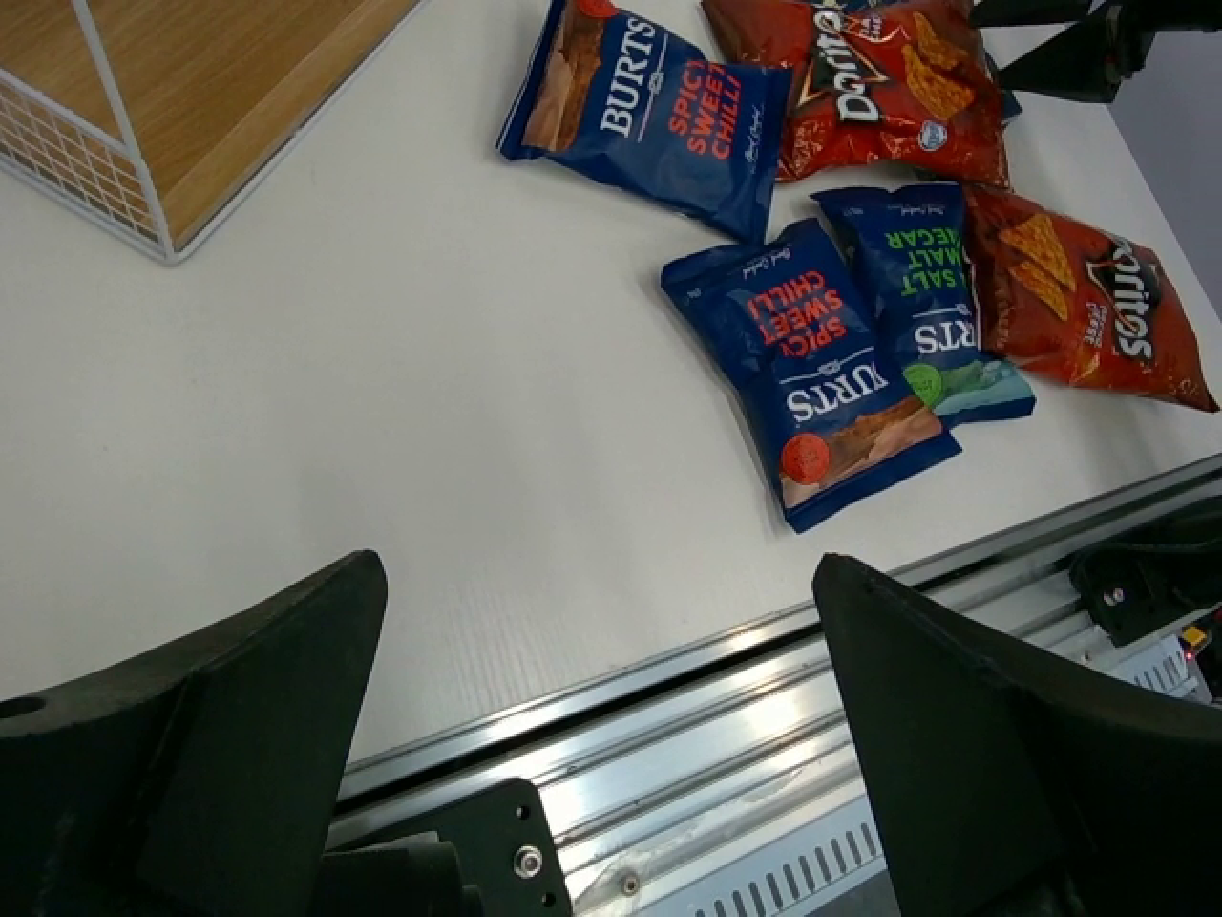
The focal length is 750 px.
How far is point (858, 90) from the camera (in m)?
0.53
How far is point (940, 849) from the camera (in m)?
0.10
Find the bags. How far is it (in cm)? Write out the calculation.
Pixel: (812, 367)
Edge pixels: (744, 245), (877, 492)
Span in pixels = √((877 - 744)² + (492 - 245)²) = 281 px
Actual span ≈ 17.8 cm
Distance from the camera = focal length × actual span / span in pixels = 750 × 17.8 / 281 = 47.5 cm
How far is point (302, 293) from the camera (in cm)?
40.0
